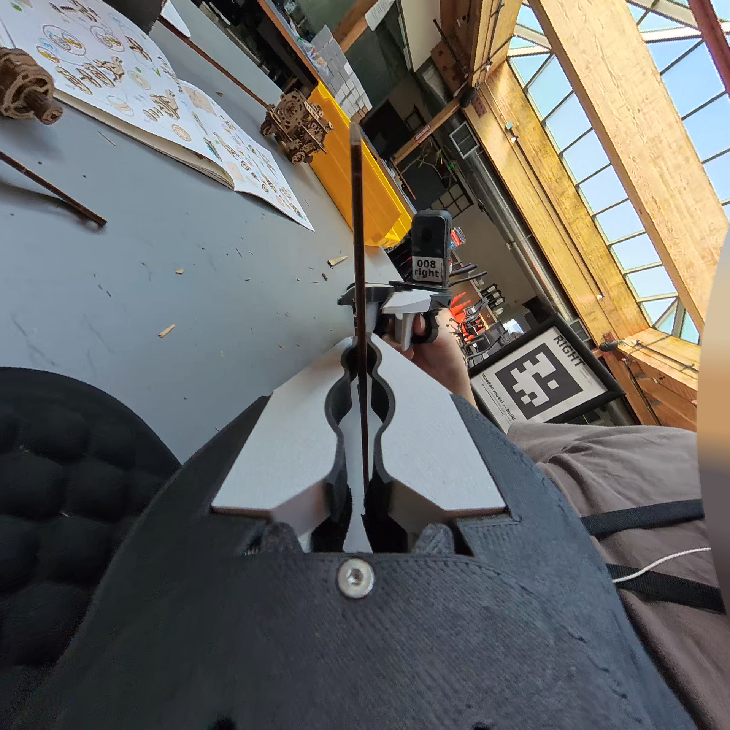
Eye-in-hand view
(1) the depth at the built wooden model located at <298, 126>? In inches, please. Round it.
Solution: about 18 inches
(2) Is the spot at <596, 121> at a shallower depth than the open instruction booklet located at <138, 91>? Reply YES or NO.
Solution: NO
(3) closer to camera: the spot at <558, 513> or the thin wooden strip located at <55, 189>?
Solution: the spot at <558, 513>
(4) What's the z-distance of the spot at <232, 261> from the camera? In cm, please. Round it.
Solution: about 25 centimetres
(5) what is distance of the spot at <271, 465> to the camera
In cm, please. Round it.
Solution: about 7 centimetres
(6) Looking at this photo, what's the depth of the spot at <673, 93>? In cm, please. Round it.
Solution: about 437 centimetres
